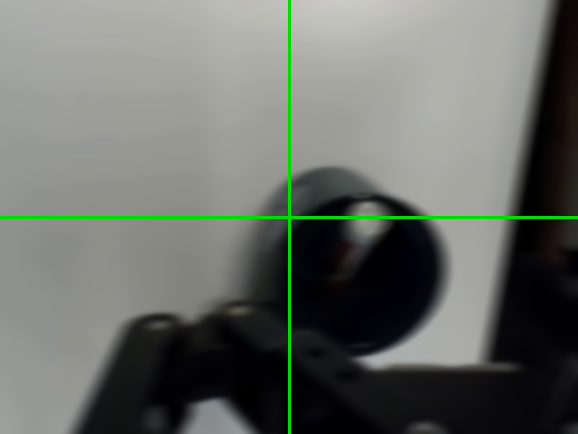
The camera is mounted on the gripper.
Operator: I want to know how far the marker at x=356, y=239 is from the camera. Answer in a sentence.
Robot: The marker at x=356, y=239 sits about 24.0 centimeters away.
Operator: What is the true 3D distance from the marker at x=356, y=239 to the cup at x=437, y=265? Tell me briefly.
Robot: Roughly 5.8 centimeters in a straight line.
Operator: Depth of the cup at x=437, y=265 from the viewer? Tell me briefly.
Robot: About 26.0 centimeters from the camera.
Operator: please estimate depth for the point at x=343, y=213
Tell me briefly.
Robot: Roughly 24.5 centimeters.
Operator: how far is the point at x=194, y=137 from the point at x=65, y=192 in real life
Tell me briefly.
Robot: roughly 9.0 centimeters
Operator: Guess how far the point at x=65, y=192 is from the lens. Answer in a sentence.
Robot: It's about 29.7 centimeters away.
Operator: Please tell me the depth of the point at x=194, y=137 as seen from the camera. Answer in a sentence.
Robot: The camera is 29.6 centimeters from the point at x=194, y=137.
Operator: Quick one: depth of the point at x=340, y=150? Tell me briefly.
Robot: Approximately 31.3 centimeters.
